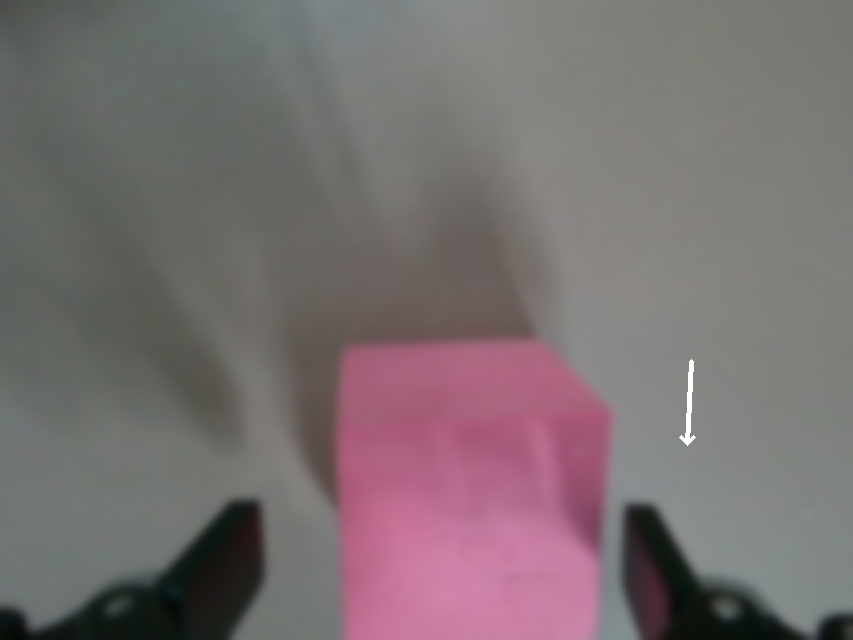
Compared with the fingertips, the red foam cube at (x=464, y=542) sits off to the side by 0.3 inches to the right.
